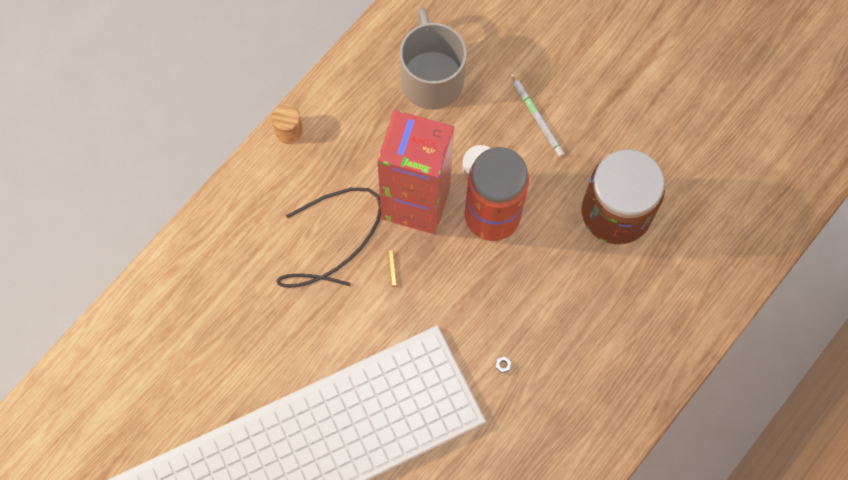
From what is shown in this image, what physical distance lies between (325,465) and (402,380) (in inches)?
5.23

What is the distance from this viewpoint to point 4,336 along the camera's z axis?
2320mm

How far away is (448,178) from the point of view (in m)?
1.615

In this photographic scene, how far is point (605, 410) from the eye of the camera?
1.602 metres

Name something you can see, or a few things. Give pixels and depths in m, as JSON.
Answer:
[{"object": "mug", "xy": [432, 63], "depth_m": 1.732}]

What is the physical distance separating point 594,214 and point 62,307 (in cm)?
110.9

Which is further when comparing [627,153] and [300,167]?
[300,167]

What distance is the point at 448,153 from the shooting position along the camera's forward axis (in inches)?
59.63

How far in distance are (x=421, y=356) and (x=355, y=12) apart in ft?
3.514

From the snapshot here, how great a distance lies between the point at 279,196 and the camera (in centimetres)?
168.1

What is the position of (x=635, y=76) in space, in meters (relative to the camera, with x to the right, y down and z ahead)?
(0.270, -0.208, 1.733)

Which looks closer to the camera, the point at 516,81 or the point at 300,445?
the point at 300,445

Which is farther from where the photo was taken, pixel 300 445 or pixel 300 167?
pixel 300 167

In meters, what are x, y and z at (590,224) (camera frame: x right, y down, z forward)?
(0.201, -0.019, 1.645)

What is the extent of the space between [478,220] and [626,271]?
19.8cm

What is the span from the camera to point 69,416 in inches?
62.81

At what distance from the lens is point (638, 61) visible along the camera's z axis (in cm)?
174.0

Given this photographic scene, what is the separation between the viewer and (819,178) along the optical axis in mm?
1693
